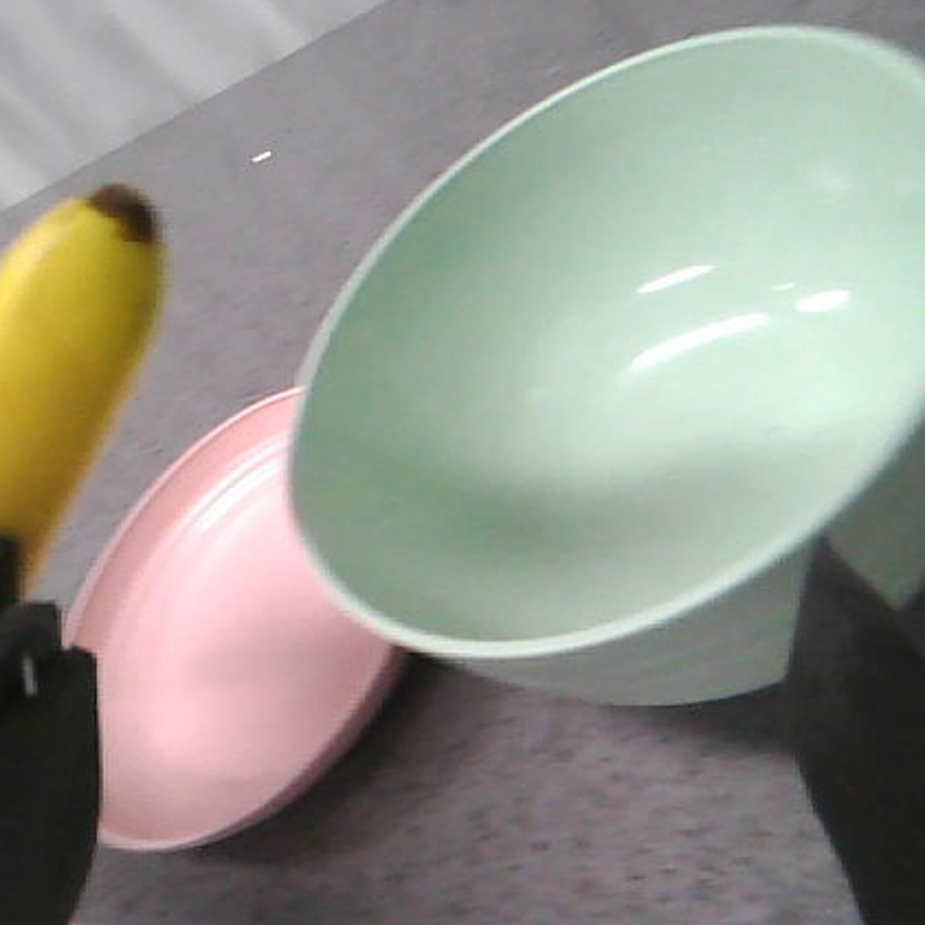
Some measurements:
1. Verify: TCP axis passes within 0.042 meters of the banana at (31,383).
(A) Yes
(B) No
B
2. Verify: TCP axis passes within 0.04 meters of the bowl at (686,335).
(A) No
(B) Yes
A
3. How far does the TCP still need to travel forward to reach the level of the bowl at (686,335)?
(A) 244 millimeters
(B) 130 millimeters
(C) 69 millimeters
A
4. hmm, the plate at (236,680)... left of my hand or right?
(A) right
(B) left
B
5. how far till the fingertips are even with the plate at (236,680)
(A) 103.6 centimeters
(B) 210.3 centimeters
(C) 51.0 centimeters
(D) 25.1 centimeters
D
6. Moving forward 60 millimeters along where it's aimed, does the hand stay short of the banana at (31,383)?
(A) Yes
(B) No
A
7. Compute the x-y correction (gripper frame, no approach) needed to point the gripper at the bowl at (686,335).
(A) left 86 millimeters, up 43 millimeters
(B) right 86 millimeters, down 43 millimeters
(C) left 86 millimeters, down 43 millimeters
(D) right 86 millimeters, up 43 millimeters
B
